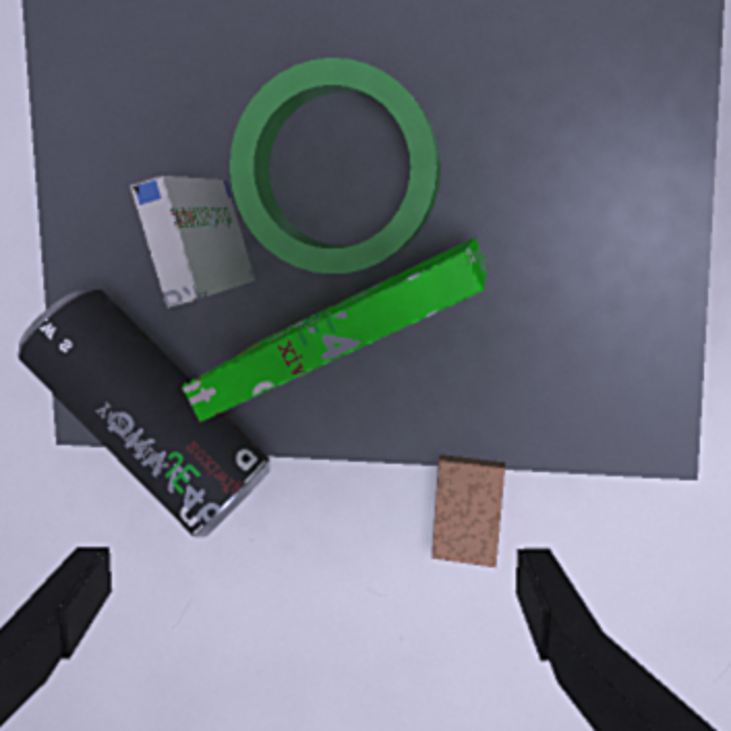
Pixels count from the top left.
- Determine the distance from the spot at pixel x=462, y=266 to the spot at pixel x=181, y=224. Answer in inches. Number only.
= 5
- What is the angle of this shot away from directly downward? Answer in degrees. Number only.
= 17
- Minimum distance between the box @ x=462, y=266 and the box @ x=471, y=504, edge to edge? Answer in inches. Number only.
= 3
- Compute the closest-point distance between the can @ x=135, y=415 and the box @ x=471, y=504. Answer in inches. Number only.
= 3
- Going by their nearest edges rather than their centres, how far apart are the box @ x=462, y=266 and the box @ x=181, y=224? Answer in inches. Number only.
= 1
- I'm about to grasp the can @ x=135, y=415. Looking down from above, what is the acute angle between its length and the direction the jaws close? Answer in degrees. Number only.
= 43
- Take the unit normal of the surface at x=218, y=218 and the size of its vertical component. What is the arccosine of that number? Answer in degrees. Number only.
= 90
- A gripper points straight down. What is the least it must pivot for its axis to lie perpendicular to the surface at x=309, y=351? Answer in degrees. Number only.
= 0
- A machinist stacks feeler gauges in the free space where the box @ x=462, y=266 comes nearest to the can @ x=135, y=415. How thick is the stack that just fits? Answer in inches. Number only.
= 1
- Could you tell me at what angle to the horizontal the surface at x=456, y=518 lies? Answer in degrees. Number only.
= 0
